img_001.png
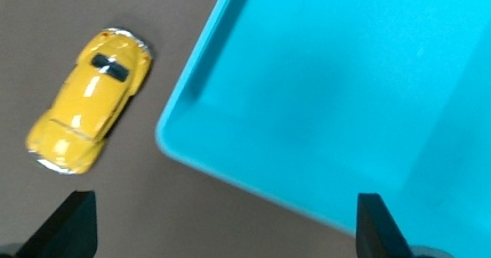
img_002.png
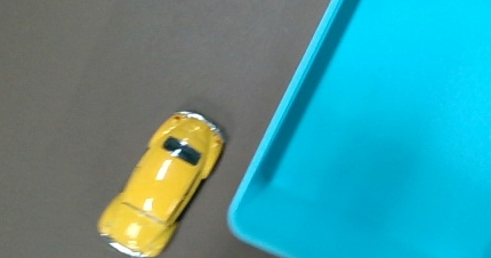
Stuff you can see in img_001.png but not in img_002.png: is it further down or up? Down.
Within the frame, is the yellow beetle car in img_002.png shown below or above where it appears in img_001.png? Below.
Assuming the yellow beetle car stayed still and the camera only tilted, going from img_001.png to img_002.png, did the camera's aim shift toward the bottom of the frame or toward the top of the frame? Toward the top of the frame.
